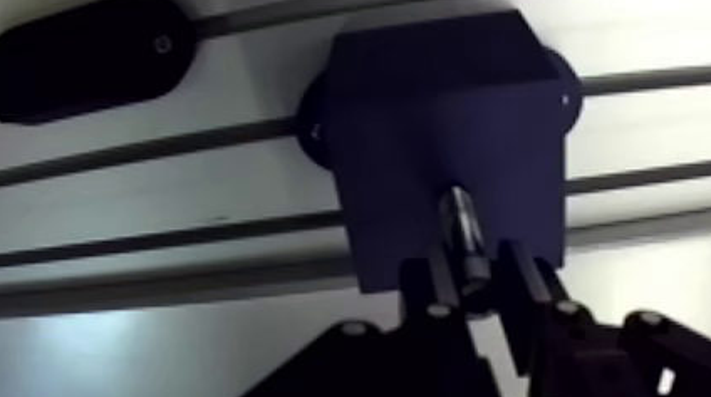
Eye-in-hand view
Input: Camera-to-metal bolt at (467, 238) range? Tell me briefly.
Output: 18 centimetres or so.
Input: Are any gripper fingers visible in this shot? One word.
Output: Yes
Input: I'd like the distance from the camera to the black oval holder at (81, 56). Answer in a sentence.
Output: It's about 24 centimetres away.
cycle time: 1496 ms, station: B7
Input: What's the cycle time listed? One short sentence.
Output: The cycle time is 1496 ms.
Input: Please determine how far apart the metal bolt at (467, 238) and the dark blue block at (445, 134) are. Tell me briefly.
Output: 3 centimetres
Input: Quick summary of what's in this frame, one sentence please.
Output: Black gripper fingers are at a shiny metal cylinder in front of a dark blue block on a pale surface with dark grooves, with a black rounded part at the top left.
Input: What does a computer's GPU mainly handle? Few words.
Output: Graphics and parallel computation
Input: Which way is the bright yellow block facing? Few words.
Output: The block is dark blue, not yellow.
